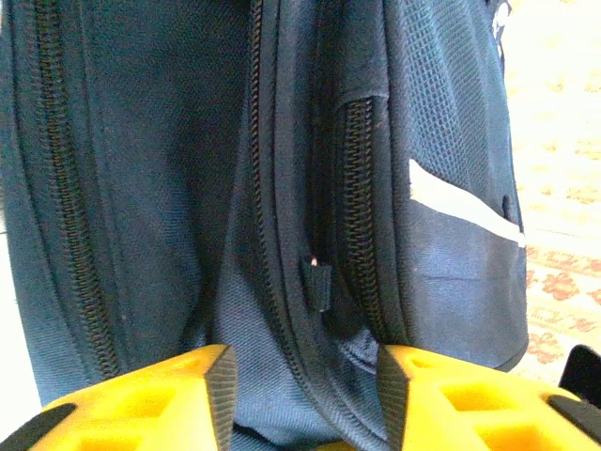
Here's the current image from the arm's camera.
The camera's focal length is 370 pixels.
Measured only along the gripper's pointing direction, how far away from the fingertips is the zip @ 357,217 (millimeters)? No need to be exact. 14
Is the gripper to the left of the zip @ 357,217 in the image? Reply YES or NO. YES
Q: Based on the wrist camera image, which vertical direction must the end effector shift to point directly at the zip @ 357,217? up
